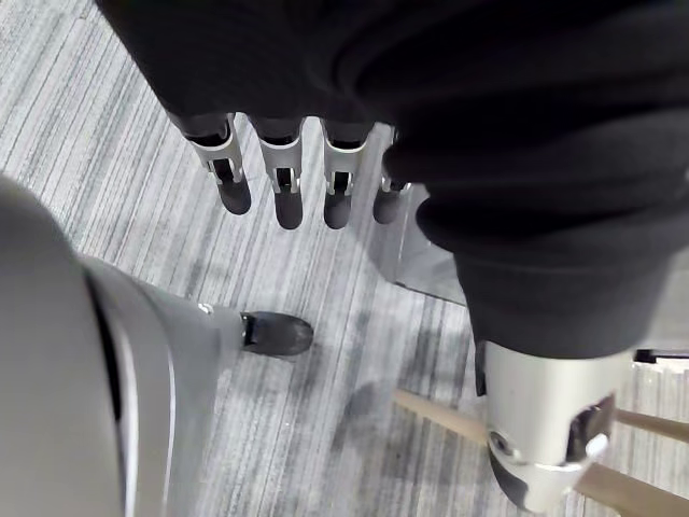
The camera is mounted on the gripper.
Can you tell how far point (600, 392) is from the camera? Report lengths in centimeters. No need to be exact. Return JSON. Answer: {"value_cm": 9}
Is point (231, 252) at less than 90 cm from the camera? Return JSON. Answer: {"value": true}
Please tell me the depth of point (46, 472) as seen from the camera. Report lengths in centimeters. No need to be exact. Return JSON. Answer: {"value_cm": 8}
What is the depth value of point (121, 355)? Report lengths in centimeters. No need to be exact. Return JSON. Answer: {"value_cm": 11}
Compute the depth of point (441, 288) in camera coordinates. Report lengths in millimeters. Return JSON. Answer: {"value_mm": 607}
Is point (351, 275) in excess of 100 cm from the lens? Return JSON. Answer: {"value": false}
